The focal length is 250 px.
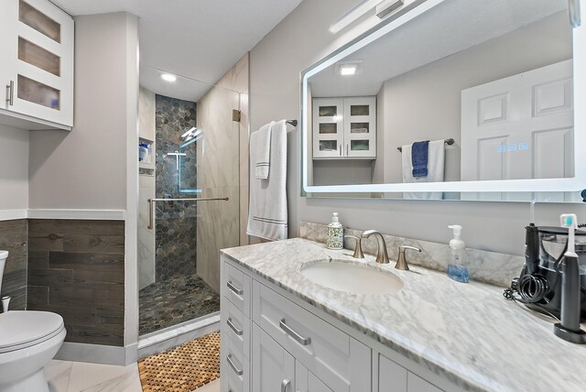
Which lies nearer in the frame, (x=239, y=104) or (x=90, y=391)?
(x=90, y=391)

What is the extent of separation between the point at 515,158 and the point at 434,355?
67 cm

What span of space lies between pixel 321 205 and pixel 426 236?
619 mm

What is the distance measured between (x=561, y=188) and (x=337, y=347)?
0.75 m

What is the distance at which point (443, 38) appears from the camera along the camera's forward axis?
0.94 m

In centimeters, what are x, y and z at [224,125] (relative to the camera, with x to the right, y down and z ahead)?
(-68, -71, 246)

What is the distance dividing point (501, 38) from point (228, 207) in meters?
2.16

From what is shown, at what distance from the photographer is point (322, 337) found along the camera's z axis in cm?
67

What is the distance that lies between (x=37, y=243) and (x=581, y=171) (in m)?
2.81

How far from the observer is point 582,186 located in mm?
648

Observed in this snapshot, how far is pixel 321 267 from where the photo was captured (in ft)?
3.61

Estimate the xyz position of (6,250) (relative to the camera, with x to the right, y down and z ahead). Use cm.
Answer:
(-189, 36, 163)

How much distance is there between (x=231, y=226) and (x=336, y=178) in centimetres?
138

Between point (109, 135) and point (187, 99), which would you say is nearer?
point (109, 135)

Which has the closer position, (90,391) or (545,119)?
(545,119)

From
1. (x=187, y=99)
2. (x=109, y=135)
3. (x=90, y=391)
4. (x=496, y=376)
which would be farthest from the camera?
(x=187, y=99)

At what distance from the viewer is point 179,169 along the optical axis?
233cm

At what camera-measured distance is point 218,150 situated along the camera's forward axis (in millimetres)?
2463

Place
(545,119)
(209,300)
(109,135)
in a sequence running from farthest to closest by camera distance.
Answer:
(209,300) → (109,135) → (545,119)

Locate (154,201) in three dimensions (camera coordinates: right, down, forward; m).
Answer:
(-1.16, 0.04, 2.07)

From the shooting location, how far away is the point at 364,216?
4.04ft

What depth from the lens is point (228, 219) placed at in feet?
7.90

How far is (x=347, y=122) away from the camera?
4.28 feet
